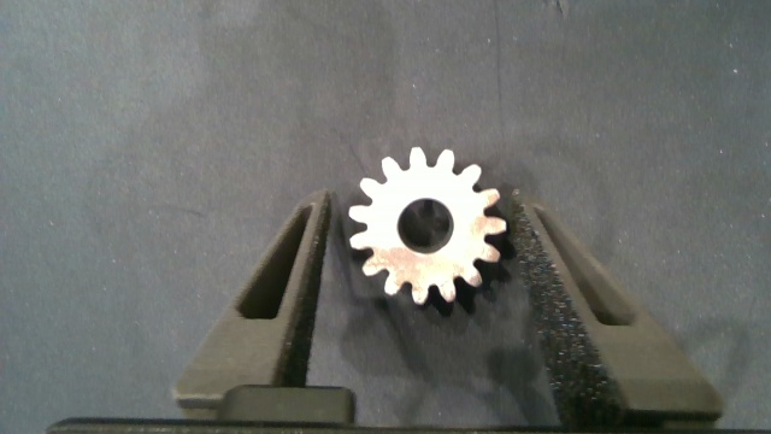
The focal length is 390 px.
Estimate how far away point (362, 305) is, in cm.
13.4
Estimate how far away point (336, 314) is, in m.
0.14
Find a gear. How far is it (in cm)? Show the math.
Pixel: (424, 269)
Edges: (368, 227), (505, 221)
Apparent span = sqrt((505 - 368)^2 + (227 - 221)^2) = 137 px
Physical span: about 4.1 cm
Depth = focal length * physical span / apparent span = 390 * 4.1 / 137 = 11.7 cm
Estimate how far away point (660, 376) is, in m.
0.07
